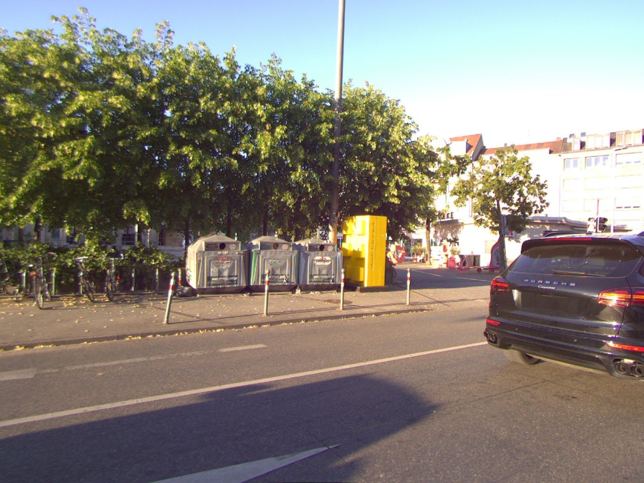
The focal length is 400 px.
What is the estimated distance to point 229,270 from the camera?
10.8 metres

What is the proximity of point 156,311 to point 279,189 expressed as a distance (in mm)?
5348

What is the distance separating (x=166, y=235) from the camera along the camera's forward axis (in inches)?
3008

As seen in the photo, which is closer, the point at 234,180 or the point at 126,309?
the point at 126,309

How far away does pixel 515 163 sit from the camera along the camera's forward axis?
2376cm

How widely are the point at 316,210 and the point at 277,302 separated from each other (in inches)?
174

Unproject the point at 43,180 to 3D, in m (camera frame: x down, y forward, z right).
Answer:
(-1.45, 9.72, -6.88)

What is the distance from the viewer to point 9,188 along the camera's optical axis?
9.31m

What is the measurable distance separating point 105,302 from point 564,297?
894 cm

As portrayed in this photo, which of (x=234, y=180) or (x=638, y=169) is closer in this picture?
(x=234, y=180)

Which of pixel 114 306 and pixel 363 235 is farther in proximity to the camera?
pixel 363 235

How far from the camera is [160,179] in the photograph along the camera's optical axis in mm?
10858

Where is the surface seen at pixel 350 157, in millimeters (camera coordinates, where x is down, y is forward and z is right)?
(-2616, 12983, 937)

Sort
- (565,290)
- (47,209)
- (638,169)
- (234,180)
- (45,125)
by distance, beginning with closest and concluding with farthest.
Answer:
1. (565,290)
2. (45,125)
3. (47,209)
4. (234,180)
5. (638,169)

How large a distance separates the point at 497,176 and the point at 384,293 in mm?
15398

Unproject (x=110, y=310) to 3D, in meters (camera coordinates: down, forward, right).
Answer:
(1.37, 8.18, -4.40)

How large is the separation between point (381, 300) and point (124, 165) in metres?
8.02

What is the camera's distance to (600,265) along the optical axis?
380cm

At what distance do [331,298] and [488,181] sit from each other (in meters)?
17.6

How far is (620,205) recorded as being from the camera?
58959 millimetres

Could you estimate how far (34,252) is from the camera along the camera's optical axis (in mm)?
9015

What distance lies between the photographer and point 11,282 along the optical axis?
10004mm

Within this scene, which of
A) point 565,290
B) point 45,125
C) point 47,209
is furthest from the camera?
point 47,209
